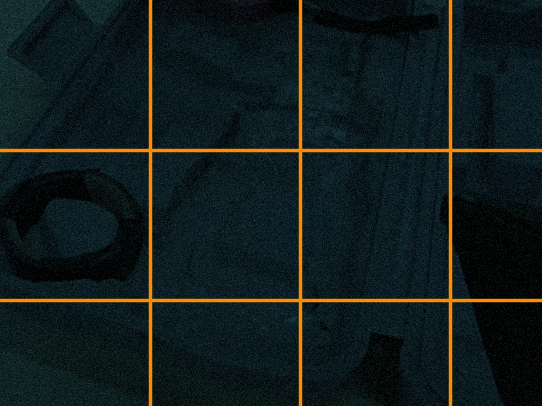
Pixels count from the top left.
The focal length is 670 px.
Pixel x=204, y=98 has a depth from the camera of 242 millimetres.
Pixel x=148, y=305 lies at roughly 184 millimetres from the camera.
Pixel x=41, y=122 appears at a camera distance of 215 millimetres.
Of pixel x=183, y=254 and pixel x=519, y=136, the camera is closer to pixel x=183, y=254.
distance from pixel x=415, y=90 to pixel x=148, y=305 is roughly 127 millimetres
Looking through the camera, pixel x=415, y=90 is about 246 millimetres away.
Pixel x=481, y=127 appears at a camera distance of 239 millimetres.
